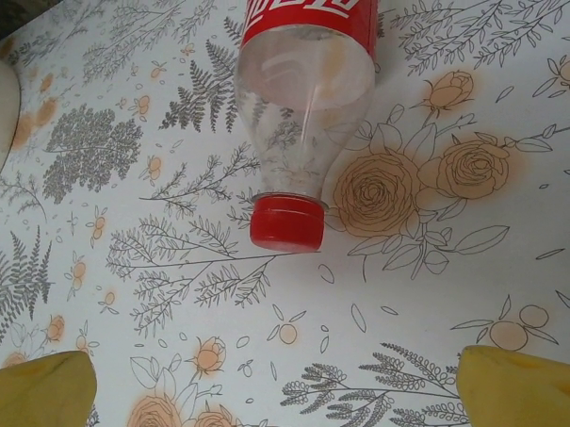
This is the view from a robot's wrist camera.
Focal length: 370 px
Measured in the wrist cam image, the red cap's vertical distance from the end effector's aim line is 0.013 metres up.
The red-labelled bottle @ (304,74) lies ahead of the gripper tips, along the gripper axis, by 0.093 metres.
Seen from the camera, the red cap lies at a depth of 0.141 metres.
The lateral offset of the red cap from the gripper fingertips is 0.005 metres right.
Lining up the fingers on the red-labelled bottle means moving them 0.013 metres right and 0.064 metres up.
